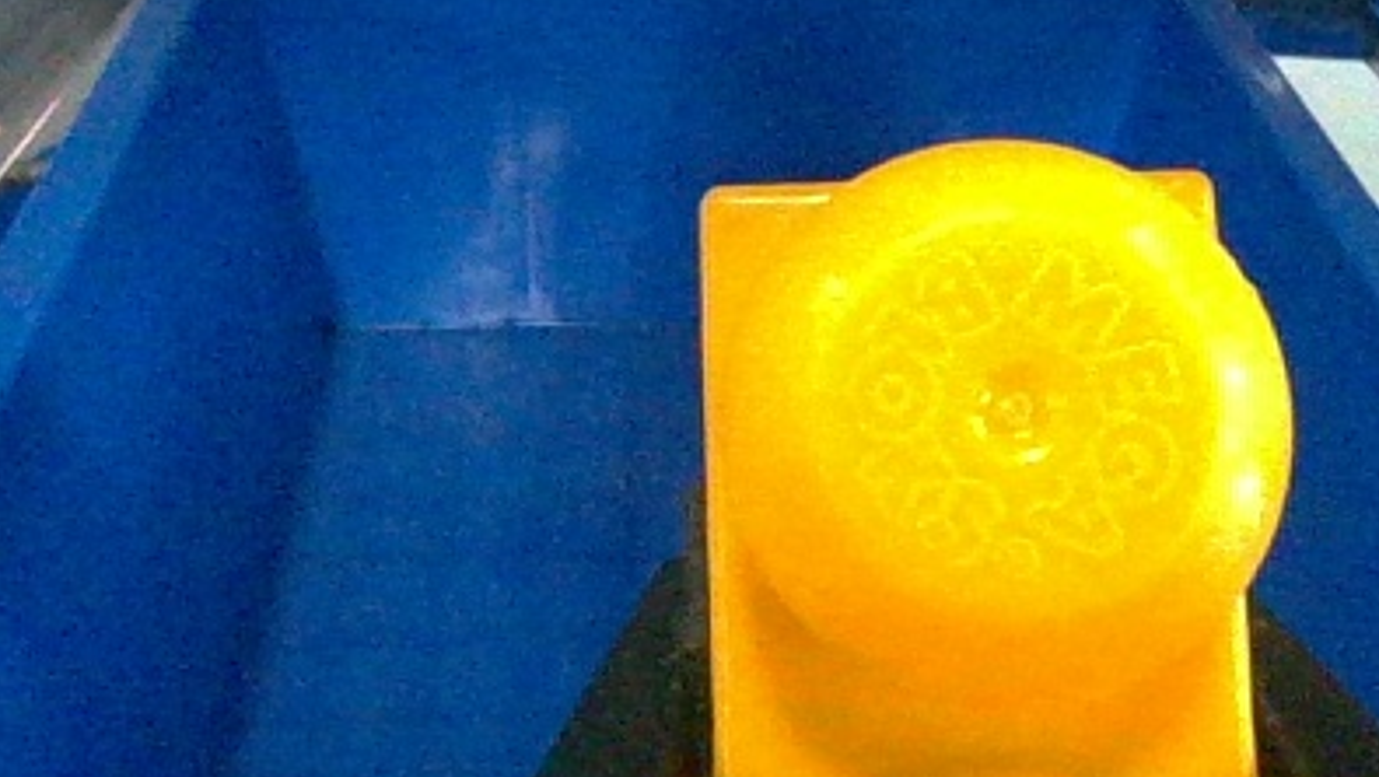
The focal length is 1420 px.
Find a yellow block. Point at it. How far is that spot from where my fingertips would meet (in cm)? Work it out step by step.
Where the fingertips would meet: pixel (938, 623), depth ≈ 10.0 cm
Yellow block: pixel (988, 582), depth ≈ 6.6 cm
Ahead = object depth − fingertip depth = 6.6 − 10.0 = -3.4 cm
Right of the fingertips ≈ -0.1 cm
Down from the fingertips ≈ -1.0 cm
Total distance = √(ahead² + right² + down²) = √((-3.4)² + (-0.1)² + (-1.0)²) = 3.5 cm
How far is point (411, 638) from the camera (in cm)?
46.8
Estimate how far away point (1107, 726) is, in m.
0.071
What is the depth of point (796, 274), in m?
0.069
